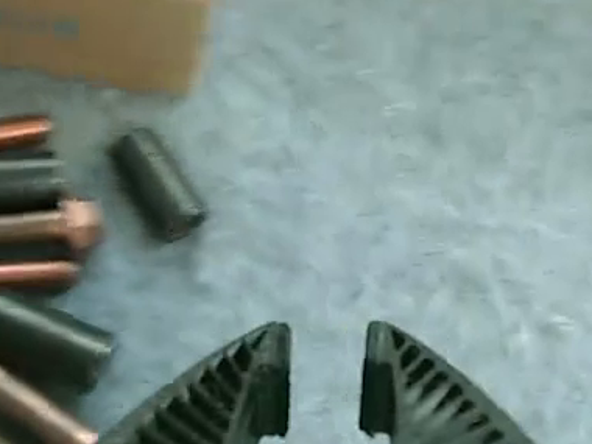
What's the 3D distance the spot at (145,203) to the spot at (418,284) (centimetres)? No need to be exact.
roughly 10 cm
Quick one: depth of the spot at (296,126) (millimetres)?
roughly 262 mm
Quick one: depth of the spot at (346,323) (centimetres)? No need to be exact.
roughly 23 cm
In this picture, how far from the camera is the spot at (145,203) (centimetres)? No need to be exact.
roughly 23 cm
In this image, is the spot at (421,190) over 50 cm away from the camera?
no
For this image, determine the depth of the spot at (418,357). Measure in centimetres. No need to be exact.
roughly 12 cm
